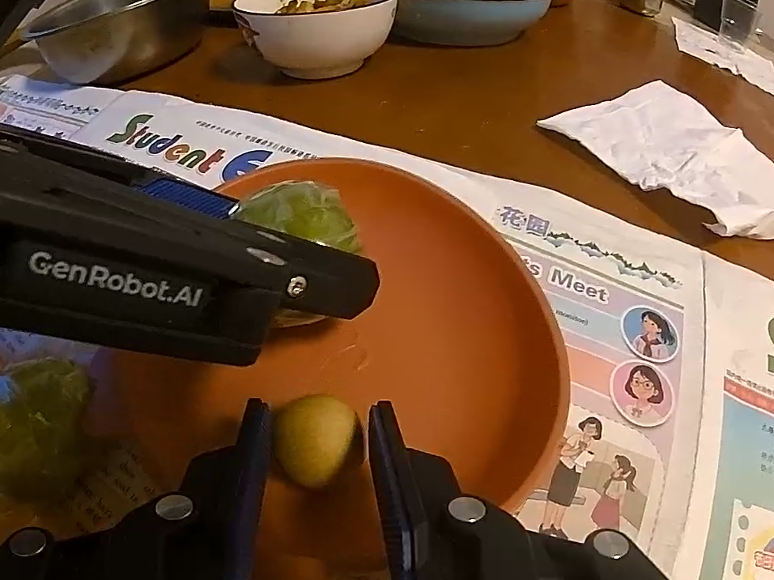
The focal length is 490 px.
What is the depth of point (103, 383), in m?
0.14
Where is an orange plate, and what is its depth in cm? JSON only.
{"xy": [466, 329], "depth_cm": 15.9}
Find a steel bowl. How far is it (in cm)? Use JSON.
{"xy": [126, 20], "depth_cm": 30.2}
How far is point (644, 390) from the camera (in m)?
0.14
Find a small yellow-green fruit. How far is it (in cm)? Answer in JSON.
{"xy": [319, 444], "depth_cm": 11.0}
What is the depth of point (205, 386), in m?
0.15
